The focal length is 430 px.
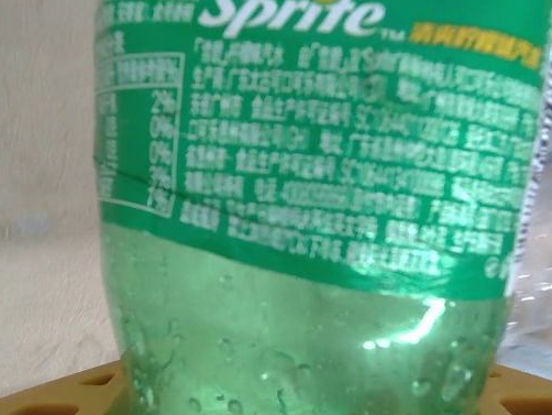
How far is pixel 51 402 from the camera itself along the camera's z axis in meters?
0.072

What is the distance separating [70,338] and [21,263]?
0.035 meters

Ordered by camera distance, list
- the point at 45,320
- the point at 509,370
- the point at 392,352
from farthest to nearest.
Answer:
the point at 45,320 > the point at 509,370 > the point at 392,352

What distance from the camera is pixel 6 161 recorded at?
0.544 feet

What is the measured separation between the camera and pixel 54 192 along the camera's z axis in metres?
0.170

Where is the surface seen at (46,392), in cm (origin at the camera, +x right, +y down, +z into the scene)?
(-4.1, 3.3, 7.5)

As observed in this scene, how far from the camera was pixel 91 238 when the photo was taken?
173 millimetres

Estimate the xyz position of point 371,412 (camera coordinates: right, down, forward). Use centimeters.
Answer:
(1.2, 2.6, 5.3)

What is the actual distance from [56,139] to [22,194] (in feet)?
0.082

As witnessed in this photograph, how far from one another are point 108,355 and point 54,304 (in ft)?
0.097

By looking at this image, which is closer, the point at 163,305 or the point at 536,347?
the point at 163,305

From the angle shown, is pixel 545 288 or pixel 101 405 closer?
pixel 101 405

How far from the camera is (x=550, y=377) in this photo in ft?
0.549

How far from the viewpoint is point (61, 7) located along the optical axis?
17.3 centimetres

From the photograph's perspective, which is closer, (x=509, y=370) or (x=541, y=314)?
(x=509, y=370)

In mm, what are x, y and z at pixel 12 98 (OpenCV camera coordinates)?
(-102, -42, 167)

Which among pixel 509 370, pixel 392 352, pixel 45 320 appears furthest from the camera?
pixel 45 320

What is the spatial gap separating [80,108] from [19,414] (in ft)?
0.431

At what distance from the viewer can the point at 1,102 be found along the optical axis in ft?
0.546

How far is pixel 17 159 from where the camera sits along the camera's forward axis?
0.548 feet

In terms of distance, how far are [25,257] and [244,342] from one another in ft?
0.479

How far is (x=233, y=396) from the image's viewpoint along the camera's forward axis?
0.178 ft
